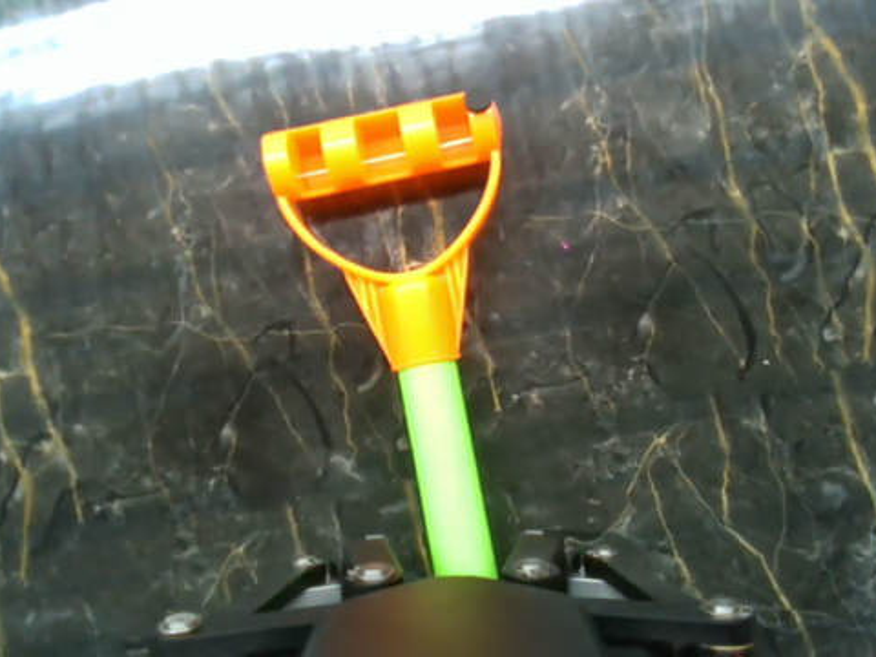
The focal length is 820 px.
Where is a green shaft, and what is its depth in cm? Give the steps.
Pixel: (451, 504)
Opposite edges: (416, 479), (477, 468)
Apparent size = sqrt((477 - 416)**2 + (479 - 468)**2) = 62 px
Real size ~ 1.7 cm
Depth = focal length * real size / apparent size = 820 * 1.7 / 62 = 22.5 cm
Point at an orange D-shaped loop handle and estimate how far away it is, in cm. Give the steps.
Pixel: (385, 146)
Opposite edges: (375, 112), (428, 362)
Apparent size = sqrt((428 - 375)**2 + (362 - 112)**2) = 256 px
Real size ~ 8.2 cm
Depth = focal length * real size / apparent size = 820 * 8.2 / 256 = 26.3 cm
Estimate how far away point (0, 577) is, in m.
0.280
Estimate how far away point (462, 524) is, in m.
0.220
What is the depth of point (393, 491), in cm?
27.7
